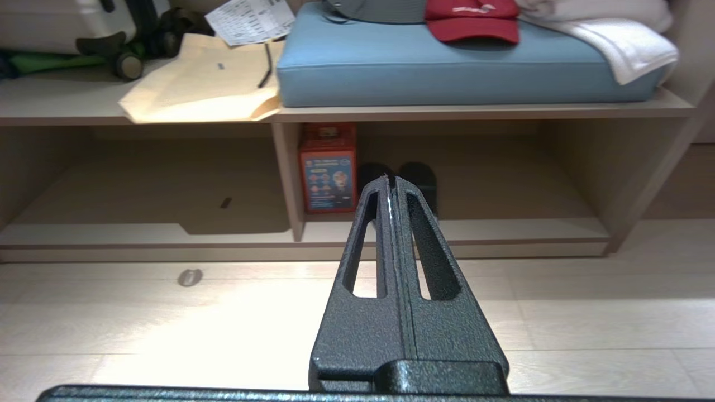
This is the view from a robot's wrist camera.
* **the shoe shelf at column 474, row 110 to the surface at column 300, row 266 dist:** 56.3 centimeters.
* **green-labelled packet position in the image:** Green-labelled packet not found.
